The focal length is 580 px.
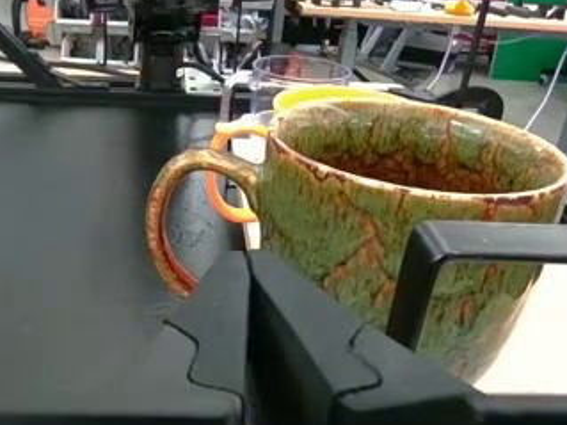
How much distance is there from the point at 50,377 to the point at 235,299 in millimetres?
255

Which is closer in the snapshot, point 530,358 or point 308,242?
point 308,242

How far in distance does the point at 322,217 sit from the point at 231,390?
12.1 centimetres

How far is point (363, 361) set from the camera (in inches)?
2.63

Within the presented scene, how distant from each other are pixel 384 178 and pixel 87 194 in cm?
31.6

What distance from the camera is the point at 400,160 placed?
0.251m

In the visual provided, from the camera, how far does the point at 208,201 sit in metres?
0.502

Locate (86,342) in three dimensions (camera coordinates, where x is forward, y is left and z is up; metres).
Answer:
(0.324, 0.115, -0.075)

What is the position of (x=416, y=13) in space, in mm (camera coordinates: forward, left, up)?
(2288, -510, 779)

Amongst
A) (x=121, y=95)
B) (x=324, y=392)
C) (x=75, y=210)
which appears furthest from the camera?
(x=121, y=95)

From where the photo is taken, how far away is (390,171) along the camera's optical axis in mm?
252

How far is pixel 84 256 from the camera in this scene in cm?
40.0

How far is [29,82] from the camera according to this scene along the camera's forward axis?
27.19 inches

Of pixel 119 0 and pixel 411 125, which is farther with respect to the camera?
pixel 119 0

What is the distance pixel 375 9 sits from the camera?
7.532 feet

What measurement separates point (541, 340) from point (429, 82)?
3125 millimetres

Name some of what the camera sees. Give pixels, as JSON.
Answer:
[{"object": "brown mug", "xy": [409, 216]}]

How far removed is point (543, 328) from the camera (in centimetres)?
33.8
